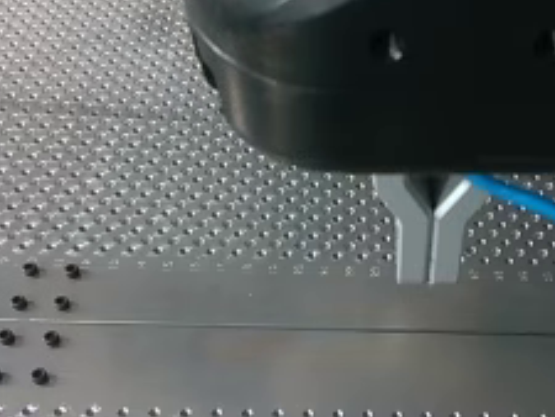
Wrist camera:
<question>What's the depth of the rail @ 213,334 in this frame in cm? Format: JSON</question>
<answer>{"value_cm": 54.5}</answer>
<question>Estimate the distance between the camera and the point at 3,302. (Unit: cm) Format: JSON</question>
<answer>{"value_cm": 56.7}</answer>
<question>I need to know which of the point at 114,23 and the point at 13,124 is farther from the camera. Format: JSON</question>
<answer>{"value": "point at 114,23"}</answer>
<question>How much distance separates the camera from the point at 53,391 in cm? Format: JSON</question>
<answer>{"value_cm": 51.7}</answer>
